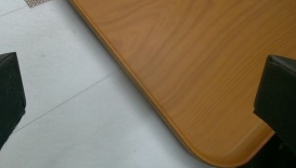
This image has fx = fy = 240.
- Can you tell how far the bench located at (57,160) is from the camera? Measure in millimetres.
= 150
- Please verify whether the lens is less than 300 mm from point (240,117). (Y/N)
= Y
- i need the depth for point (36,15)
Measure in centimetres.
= 19.0
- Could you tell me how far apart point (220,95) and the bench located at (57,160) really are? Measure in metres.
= 0.137
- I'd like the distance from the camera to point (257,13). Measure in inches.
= 10.1
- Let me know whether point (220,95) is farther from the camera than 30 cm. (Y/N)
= N
